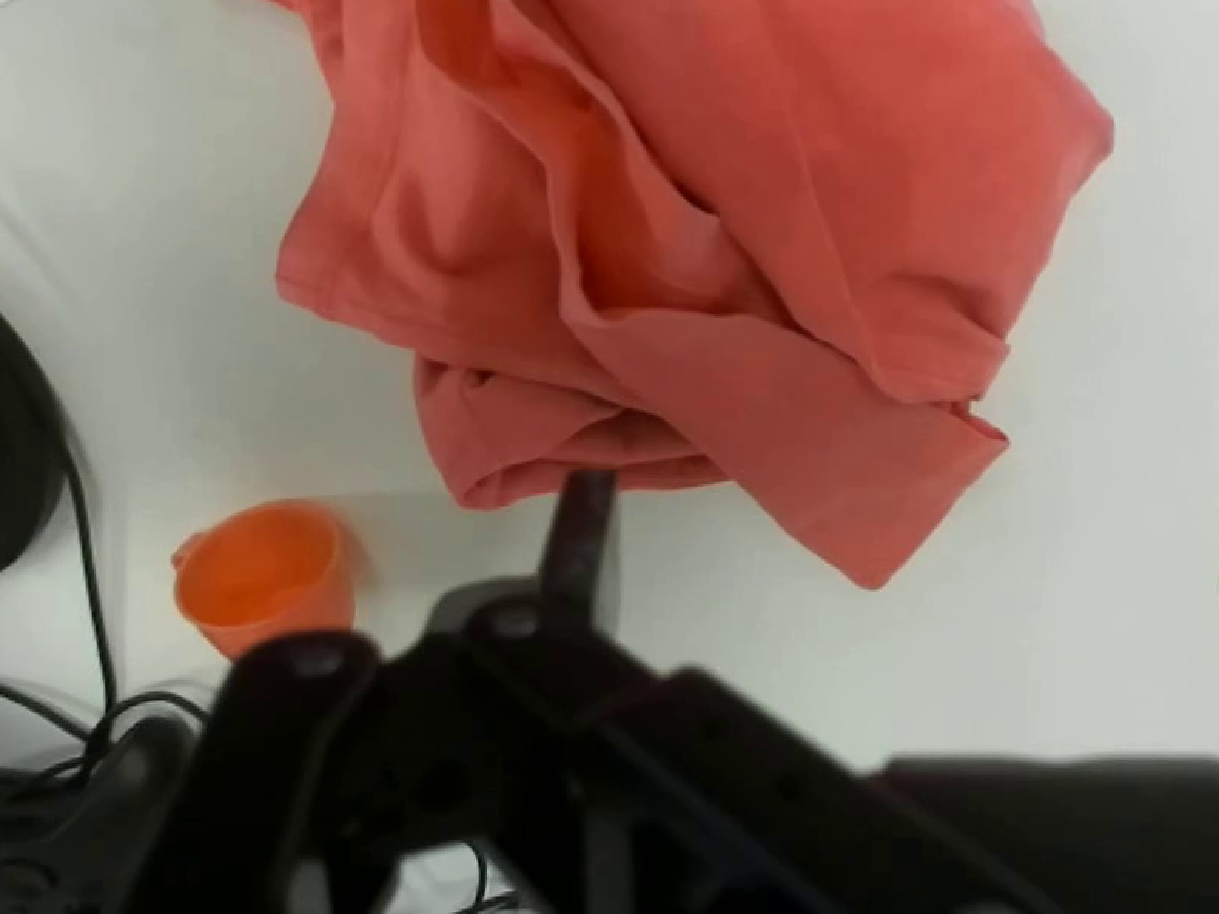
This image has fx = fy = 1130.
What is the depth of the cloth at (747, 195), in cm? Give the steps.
Actual size ≈ 19.1 cm
Edges: (307, 195), (1070, 195)
Size in the image = 1070 − 307 = 763 px
Distance = focal length × actual size ÷ size in the image = 1130 × 19.1 ÷ 763 = 28.3 cm
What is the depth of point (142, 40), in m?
0.352
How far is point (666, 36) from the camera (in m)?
0.254
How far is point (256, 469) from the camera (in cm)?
42.7
